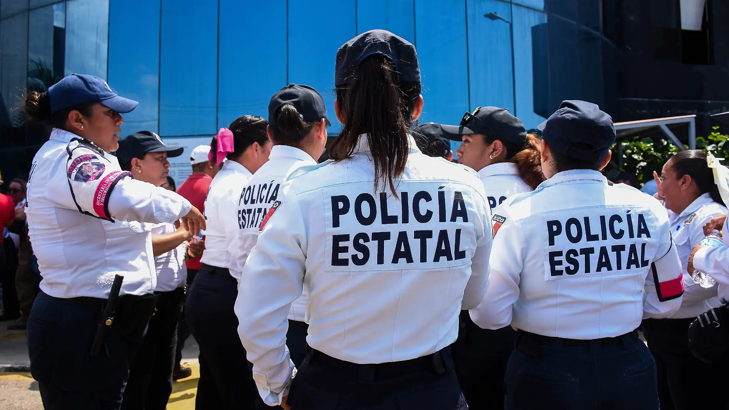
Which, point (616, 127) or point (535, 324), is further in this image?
point (616, 127)

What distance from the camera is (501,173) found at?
119 inches

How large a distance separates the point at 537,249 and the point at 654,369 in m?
0.63

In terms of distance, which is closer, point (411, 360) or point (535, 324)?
point (411, 360)

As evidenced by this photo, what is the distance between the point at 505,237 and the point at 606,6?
14172 millimetres

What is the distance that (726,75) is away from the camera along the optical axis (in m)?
13.7

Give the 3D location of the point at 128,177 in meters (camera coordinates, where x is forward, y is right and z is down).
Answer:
(2.30, -0.97, -0.11)

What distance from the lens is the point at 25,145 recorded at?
13.8 meters

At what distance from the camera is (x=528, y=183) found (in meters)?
3.02

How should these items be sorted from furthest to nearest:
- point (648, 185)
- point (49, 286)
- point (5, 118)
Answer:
point (5, 118) > point (648, 185) > point (49, 286)

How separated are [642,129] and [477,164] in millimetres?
6738

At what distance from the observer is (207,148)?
4.65 metres

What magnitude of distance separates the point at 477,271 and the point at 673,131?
38.0ft

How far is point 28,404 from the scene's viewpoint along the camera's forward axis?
4.43 metres

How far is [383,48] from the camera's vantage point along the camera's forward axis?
1545 mm

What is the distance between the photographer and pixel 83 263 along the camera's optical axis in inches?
94.1

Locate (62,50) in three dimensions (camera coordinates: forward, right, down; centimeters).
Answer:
(1340, -727, -372)

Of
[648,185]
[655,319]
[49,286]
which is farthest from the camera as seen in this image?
[648,185]

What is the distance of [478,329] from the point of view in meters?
2.80

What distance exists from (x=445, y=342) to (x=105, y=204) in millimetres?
1445

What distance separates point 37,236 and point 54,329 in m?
0.42

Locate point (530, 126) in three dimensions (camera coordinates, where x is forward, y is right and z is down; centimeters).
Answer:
(1412, 420, -198)

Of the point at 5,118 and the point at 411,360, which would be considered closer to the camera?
the point at 411,360
